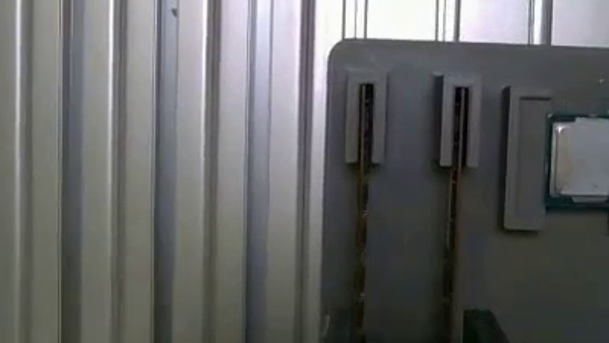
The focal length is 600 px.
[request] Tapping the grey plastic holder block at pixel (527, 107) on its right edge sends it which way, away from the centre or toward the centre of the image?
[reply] Toward the centre.
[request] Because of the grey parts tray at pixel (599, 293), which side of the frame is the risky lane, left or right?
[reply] Right.
